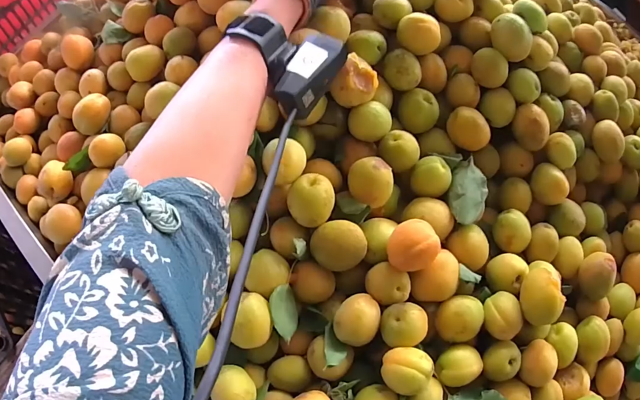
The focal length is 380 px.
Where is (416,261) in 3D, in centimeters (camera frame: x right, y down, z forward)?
(8.0, 4.8, 29.9)

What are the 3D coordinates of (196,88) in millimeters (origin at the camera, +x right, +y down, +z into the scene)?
(-78, -74, 228)

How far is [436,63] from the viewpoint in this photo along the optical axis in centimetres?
37.5

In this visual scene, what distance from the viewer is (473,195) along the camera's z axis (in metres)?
0.336

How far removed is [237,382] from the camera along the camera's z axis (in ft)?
0.926

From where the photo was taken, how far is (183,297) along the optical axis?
0.542ft

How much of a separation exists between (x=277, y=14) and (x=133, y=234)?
223mm

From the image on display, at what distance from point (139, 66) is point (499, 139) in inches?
16.87

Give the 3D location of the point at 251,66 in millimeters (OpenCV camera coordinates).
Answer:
(-46, -96, 253)

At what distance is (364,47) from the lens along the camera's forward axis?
0.357 metres

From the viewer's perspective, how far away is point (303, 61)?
0.268 m

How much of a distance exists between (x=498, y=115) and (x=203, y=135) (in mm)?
317

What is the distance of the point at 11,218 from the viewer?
1.141 ft

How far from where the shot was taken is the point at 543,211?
378 millimetres

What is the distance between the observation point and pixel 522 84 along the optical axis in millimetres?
356

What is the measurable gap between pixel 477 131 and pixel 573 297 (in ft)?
0.708
